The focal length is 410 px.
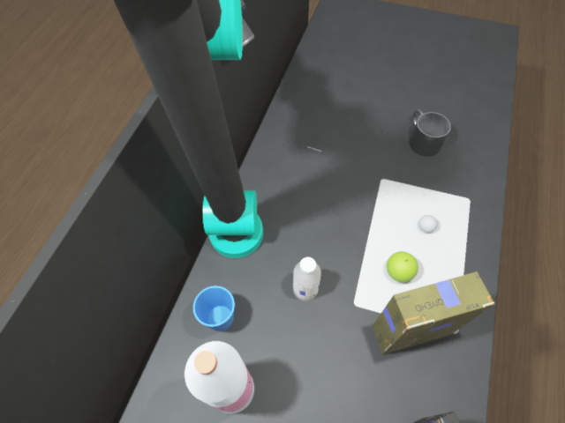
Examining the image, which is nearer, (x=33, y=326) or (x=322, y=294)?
(x=33, y=326)

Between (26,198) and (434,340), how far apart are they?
175.0 centimetres

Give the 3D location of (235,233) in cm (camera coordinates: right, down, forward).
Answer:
(-10.2, 4.7, 88.7)

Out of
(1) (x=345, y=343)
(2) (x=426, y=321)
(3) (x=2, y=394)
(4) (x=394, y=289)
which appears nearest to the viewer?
(3) (x=2, y=394)

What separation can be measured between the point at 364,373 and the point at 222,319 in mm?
318

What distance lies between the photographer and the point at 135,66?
2.210 metres

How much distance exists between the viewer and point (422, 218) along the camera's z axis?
0.975 metres

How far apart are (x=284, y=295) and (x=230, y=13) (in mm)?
596

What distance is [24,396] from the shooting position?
600 mm

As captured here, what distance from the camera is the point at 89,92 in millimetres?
2117

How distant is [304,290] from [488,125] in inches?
29.06

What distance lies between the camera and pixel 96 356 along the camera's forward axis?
0.767 meters

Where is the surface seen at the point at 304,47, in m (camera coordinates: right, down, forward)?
(0.070, -0.535, 1.337)

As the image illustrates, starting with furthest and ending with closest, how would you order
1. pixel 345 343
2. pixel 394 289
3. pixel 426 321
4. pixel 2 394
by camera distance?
pixel 394 289
pixel 345 343
pixel 426 321
pixel 2 394

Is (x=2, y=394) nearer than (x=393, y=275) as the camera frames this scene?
Yes

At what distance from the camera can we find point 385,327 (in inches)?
31.05

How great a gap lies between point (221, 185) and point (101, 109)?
164.3 centimetres

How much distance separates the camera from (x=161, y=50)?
0.408 m

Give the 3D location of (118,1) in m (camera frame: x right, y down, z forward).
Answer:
(-0.145, -0.187, 0.365)

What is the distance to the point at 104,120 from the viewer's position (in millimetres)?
2022

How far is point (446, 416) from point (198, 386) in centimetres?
38.3

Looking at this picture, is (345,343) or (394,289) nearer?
(345,343)

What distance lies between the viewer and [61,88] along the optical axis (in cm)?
213.6
